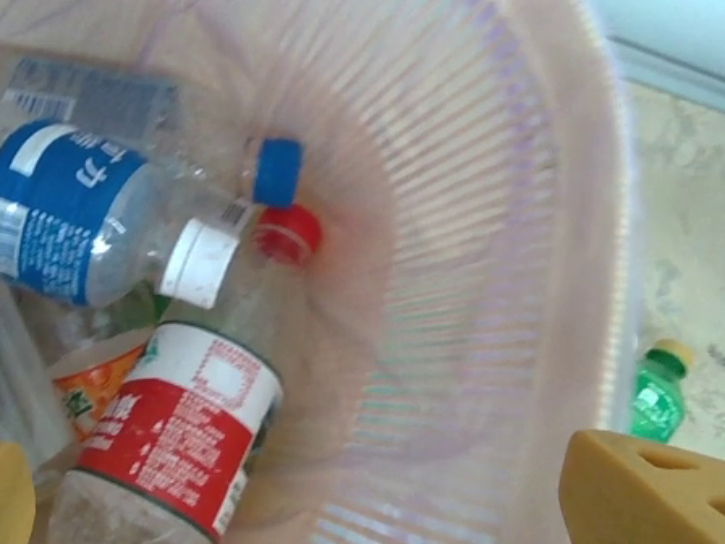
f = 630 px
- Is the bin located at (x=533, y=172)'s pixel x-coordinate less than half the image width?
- No
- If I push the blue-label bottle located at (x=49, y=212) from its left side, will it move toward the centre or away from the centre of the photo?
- Toward the centre
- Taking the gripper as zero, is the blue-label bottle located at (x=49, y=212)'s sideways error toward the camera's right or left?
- Left
